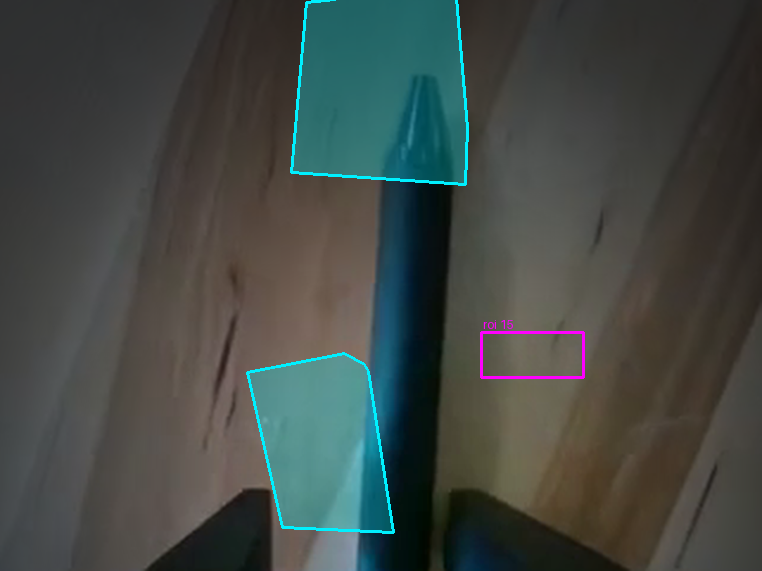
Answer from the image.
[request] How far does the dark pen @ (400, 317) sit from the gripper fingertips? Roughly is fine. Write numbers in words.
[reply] Three centimetres.
